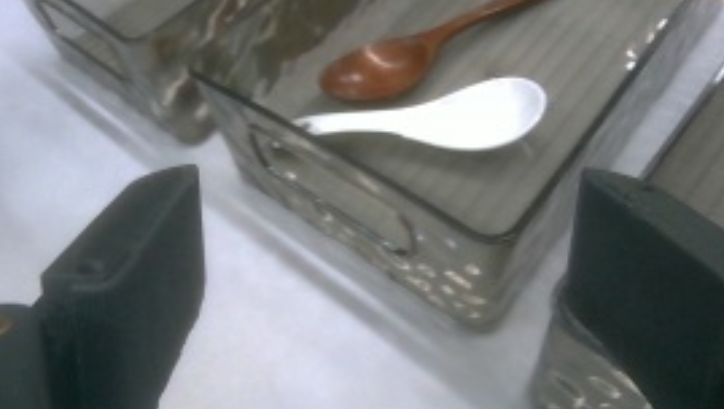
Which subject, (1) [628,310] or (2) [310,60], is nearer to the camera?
(1) [628,310]

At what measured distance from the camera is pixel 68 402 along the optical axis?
67 millimetres

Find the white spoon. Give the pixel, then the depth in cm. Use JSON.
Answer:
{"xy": [445, 117], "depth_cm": 28.7}

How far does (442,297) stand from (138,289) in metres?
0.176

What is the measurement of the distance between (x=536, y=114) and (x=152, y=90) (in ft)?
0.611

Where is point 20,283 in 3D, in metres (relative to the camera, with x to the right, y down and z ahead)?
(-0.166, 0.039, 0.279)

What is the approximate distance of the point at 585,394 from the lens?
0.187m

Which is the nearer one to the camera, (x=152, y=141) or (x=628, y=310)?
(x=628, y=310)

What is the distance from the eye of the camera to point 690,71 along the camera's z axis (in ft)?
1.008

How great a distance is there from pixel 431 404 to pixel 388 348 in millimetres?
28

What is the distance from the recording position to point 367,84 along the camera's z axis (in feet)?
0.989

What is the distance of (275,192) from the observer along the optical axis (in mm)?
278

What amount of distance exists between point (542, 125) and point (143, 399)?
263mm

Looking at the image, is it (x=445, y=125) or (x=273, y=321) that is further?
(x=445, y=125)

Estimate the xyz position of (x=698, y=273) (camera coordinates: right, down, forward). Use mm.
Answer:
(41, 8, 73)

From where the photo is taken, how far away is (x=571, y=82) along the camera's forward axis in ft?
1.027

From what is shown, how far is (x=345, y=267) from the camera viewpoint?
26.6cm

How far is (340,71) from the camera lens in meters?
0.305
